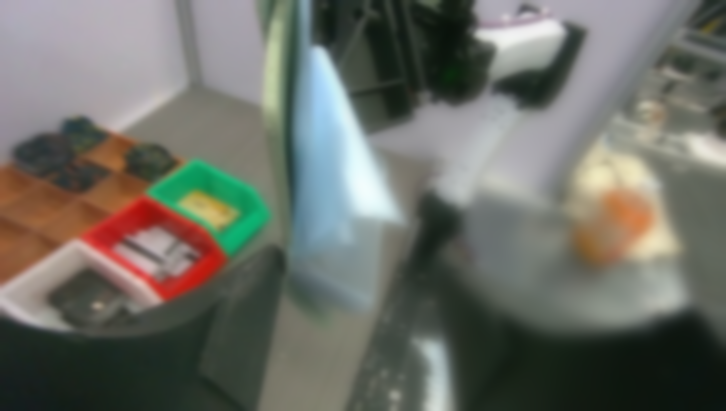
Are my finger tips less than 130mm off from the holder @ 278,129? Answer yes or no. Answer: Yes.
